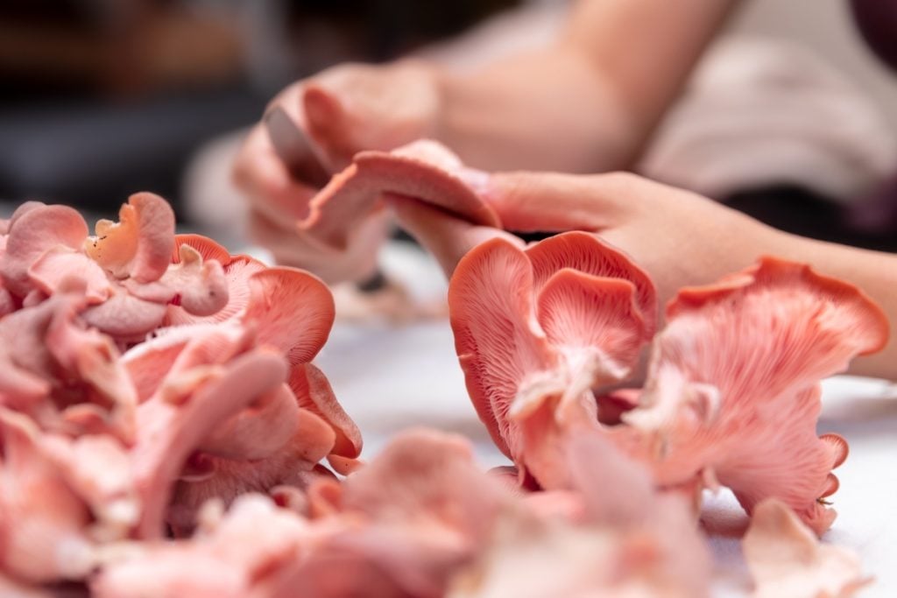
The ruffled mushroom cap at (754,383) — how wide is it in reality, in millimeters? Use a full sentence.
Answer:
For the ruffled mushroom cap at (754,383), the width is 70 millimeters.
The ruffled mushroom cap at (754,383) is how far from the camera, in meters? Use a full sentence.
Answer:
The range from the camera to the ruffled mushroom cap at (754,383) is 0.471 meters.
